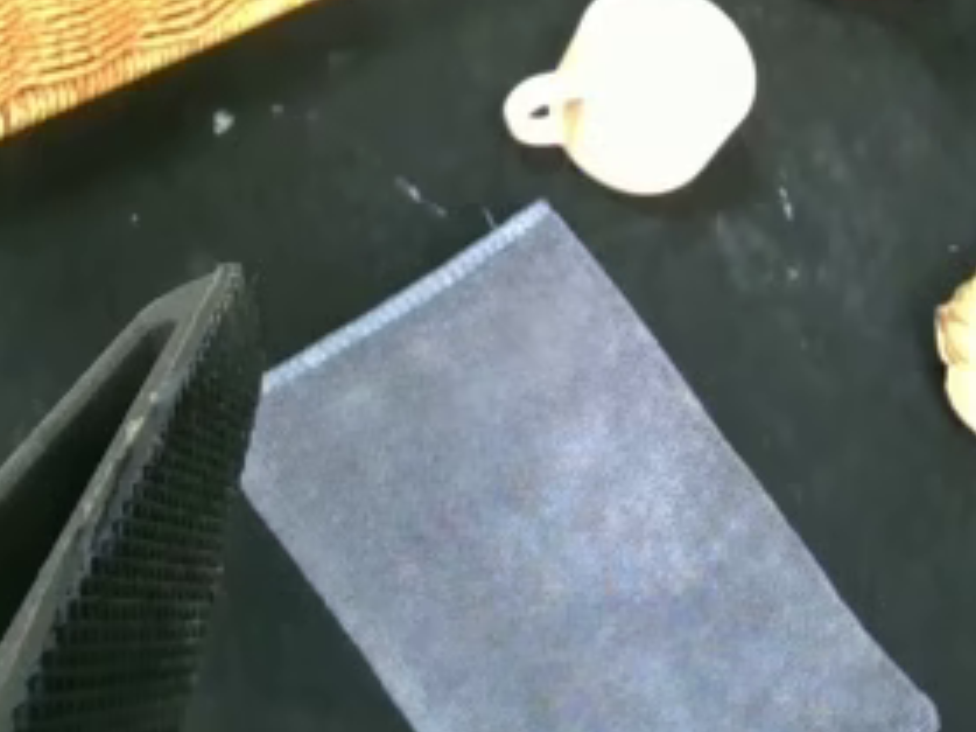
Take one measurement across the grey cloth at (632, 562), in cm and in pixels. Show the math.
Real size ≈ 11.1 cm
Edge pixels: (416, 727), (750, 473)
Apparent size = √((750 − 416)² + (727 − 473)²) = 420 px
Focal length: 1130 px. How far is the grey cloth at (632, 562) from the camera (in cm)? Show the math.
Depth = focal length × real size / apparent size = 1130 × 11.1 / 420 = 29.9 cm
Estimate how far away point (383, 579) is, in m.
0.273
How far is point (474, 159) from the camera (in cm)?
33.5
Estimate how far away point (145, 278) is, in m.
0.289
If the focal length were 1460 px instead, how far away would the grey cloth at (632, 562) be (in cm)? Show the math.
Depth = focal length × real size / apparent size = 1460 × 11.1 / 420 = 38.6 cm
